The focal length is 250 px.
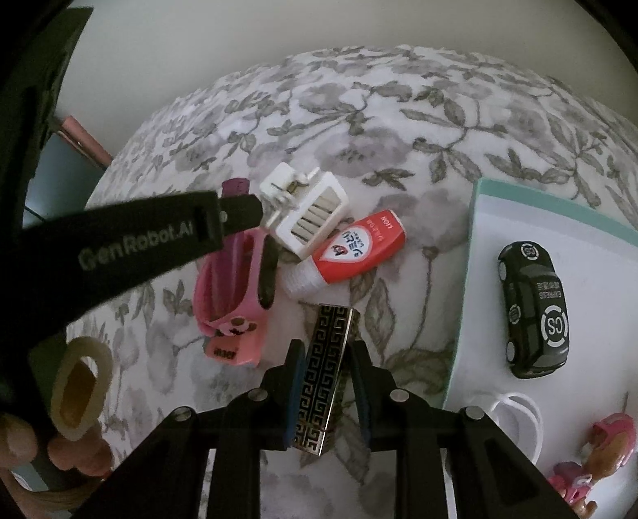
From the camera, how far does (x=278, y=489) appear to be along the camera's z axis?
0.10m

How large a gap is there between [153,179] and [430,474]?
0.43 m

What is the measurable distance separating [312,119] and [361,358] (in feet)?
0.74

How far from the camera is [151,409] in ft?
0.50

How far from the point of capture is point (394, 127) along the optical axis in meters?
0.19

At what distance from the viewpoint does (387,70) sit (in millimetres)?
240

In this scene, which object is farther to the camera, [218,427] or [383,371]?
[383,371]

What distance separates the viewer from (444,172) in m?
0.16

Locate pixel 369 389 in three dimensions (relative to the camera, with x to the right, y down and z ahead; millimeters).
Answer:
(18, 45, 79)

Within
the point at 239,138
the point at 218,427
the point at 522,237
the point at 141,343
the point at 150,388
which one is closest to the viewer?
the point at 218,427

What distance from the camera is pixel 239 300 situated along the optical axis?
13.5cm

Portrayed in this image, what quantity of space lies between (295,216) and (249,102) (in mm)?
272

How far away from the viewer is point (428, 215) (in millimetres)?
148

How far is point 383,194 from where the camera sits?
6.48 inches

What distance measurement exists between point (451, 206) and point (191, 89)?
711 millimetres

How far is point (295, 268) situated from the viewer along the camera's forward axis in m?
0.14

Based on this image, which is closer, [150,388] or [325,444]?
[325,444]

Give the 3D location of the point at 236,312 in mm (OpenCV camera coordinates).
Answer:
(-42, 26, 121)

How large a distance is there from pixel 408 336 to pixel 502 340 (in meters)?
0.05

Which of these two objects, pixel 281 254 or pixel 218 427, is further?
pixel 281 254

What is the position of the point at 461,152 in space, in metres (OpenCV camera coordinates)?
(0.108, -0.085, 0.159)

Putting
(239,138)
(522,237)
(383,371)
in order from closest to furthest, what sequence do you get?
(383,371) < (522,237) < (239,138)

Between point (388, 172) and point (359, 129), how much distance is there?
0.06m
